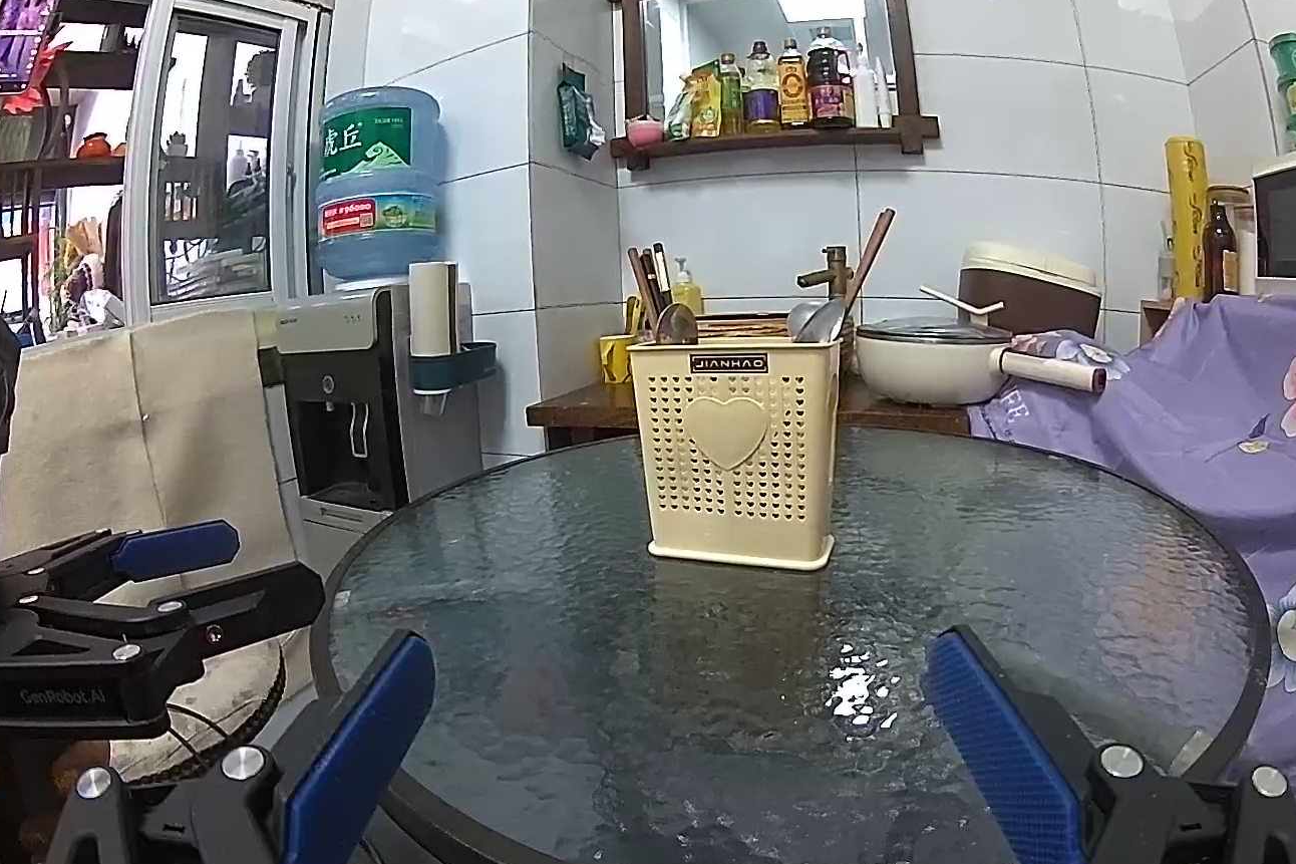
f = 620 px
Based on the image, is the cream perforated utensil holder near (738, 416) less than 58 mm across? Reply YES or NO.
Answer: NO
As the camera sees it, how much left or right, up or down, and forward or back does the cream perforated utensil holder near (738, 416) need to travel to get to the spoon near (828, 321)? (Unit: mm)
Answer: 62 right, 66 up and 2 forward
